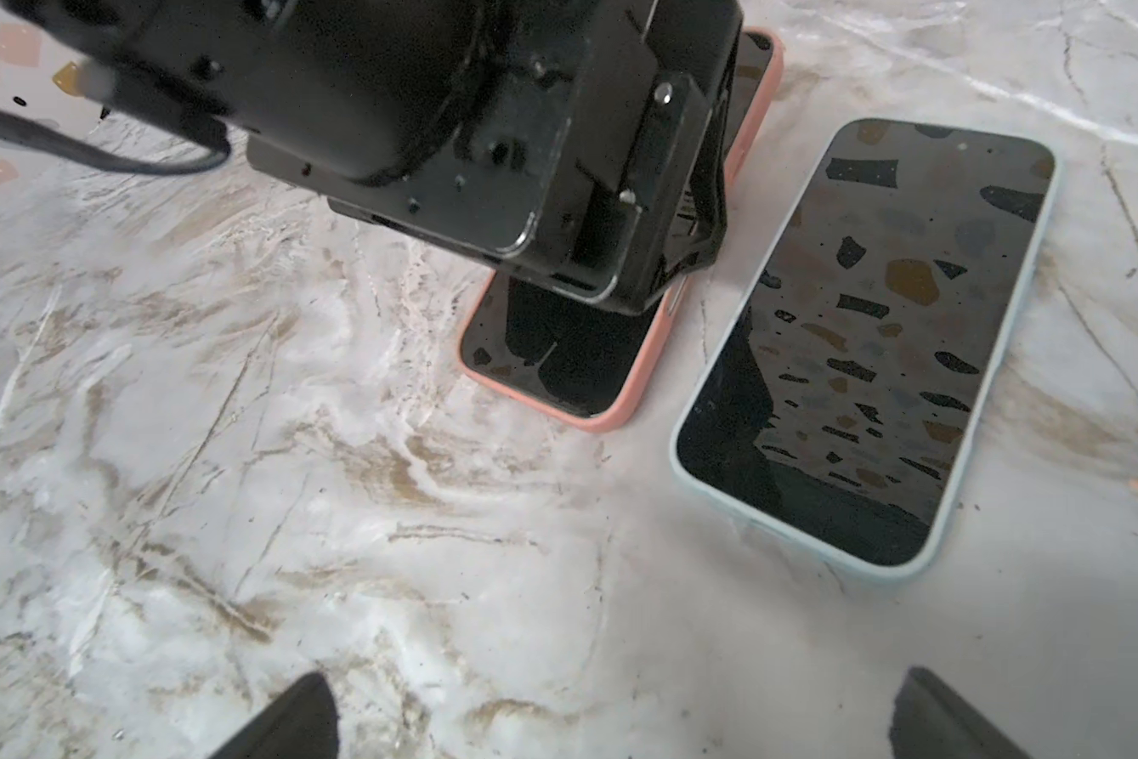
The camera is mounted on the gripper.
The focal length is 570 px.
Trimming one side off the image so that the pale mint case at [872, 330] stays in, which side goes, the left or right?
Answer: Left.
After spinning the image a half circle, would the pale mint case at [872, 330] lie right or left of centre?
Answer: Left.
